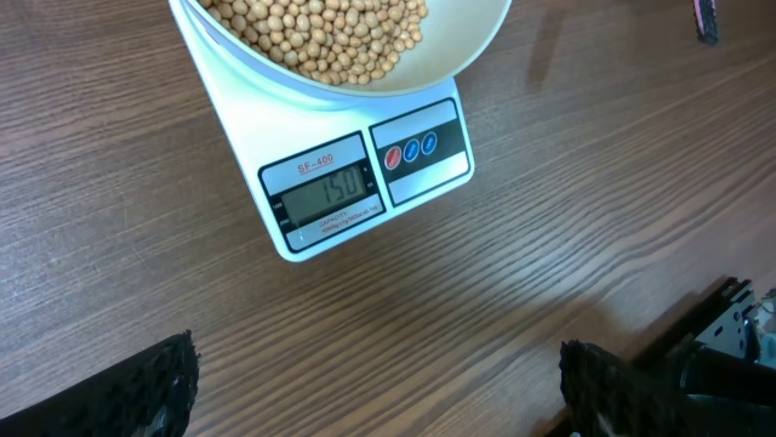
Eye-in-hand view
- grip width for the display: 2.0 cm
- the scale camera depth: 24.3 cm
- the display depth: 23.9 cm
